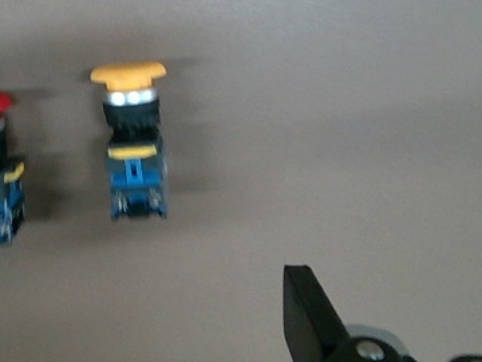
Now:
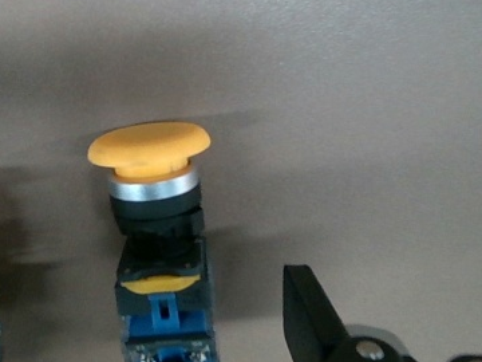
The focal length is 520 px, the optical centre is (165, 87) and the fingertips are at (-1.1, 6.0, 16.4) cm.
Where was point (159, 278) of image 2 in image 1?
[131, 149]
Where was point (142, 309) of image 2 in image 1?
[120, 169]
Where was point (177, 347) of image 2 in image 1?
[141, 194]
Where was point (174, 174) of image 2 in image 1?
[143, 88]
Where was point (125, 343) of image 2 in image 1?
[109, 190]
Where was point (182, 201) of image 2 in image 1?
[147, 106]
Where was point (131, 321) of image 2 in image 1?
[114, 176]
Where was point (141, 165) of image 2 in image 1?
[122, 80]
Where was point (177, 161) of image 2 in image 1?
[145, 80]
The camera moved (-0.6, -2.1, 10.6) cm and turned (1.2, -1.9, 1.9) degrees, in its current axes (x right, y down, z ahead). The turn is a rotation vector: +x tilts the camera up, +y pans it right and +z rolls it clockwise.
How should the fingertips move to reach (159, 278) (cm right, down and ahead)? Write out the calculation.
In image 1: (131, 149)
Lens distortion: small
With the camera's turn undone = (131, 149) rotated by (-1.2, 1.9, -1.9) degrees = (150, 161)
Shift in y = 161 - 278 = -117 px
Pixels from centre = 161 - 87 = 74 px
Depth = (focal length * move down - pixels from centre * move ahead) / shift = (520 * (-2.1) - 74 * 10.6) / (-117) = (-1092 - 784.4) / (-117) = -1876.4 / (-117) = 16.0 cm
Right of the camera = (x - centre x) * depth / focal length = (159 - 165) * 16.0 / 520 = -0.2 cm
Down from the camera = (y - centre y) * depth / focal length = (278 - 87) * 16.0 / 520 = 5.9 cm
From the fingertips = (right, down, depth) - fingertips = (-0.2, 5.9, 16.0) - (-1.1, 6.0, 16.4) = (0.9, -0.1, -0.4) cm
Between the fingers? yes
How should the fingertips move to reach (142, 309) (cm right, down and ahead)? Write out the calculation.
In image 1: (120, 169)
Lens distortion: small
With the camera's turn undone = (120, 169) rotated by (-1.2, 1.9, -1.9) degrees = (140, 181)
Shift in y = 181 - 309 = -128 px
Pixels from centre = 181 - 87 = 94 px
Depth = (focal length * move down - pixels from centre * move ahead) / shift = (520 * (-2.1) - 94 * 10.6) / (-128) = (-1092 - 996.4) / (-128) = -2088.4 / (-128) = 16.3 cm
Right of the camera = (x - centre x) * depth / focal length = (142 - 165) * 16.3 / 520 = -0.7 cm
Down from the camera = (y - centre y) * depth / focal length = (309 - 87) * 16.3 / 520 = 7.0 cm
From the fingertips = (right, down, depth) - fingertips = (-0.7, 7.0, 16.3) - (-1.1, 6.0, 16.4) = (0.4, 1.0, -0.1) cm
Between the fingers? yes
